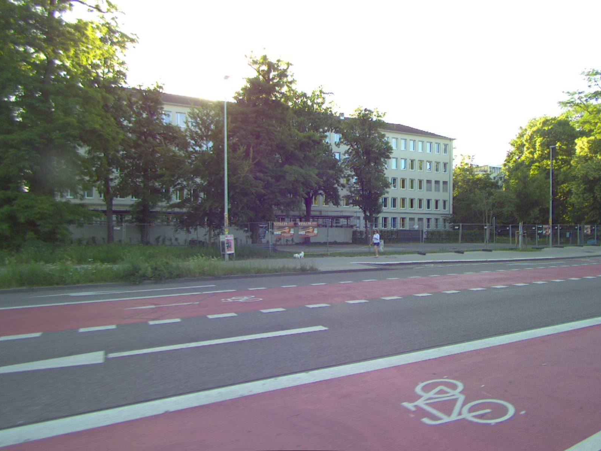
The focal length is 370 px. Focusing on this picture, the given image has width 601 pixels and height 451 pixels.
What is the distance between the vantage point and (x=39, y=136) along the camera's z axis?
1596 centimetres

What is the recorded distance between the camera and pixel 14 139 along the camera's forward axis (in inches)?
619

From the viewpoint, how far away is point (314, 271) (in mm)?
14411

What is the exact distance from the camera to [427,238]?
5319 cm

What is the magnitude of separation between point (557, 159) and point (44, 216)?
63.3m

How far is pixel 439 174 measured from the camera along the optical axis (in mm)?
65765

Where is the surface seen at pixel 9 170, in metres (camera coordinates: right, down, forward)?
(-12.25, -2.21, 15.66)

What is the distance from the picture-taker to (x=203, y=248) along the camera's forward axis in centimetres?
1820

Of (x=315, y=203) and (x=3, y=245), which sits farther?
(x=315, y=203)

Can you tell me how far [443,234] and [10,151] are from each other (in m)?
50.9

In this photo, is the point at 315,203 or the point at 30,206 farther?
the point at 315,203

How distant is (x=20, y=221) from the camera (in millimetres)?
16619

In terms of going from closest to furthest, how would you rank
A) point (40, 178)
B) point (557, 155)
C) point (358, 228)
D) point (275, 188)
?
point (40, 178) < point (275, 188) < point (358, 228) < point (557, 155)

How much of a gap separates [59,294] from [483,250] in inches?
983

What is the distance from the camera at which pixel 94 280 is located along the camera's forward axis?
37.1ft

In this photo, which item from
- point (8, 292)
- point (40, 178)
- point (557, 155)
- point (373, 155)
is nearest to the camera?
point (8, 292)

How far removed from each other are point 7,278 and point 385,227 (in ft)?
145

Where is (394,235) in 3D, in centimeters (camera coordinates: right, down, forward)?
(1297, 129, 5090)

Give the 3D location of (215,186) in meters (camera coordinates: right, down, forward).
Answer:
(-4.72, -2.07, 20.55)

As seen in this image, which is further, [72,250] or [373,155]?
[373,155]

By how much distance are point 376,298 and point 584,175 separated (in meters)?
52.0

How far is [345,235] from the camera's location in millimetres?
47885

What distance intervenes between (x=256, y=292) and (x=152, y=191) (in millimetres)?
32132
